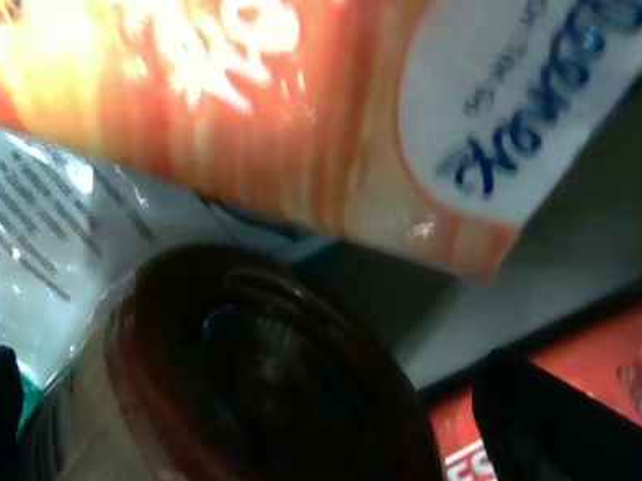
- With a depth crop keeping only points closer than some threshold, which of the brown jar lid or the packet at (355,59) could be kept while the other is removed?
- The packet.
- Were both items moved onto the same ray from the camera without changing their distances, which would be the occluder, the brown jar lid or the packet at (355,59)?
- The packet.
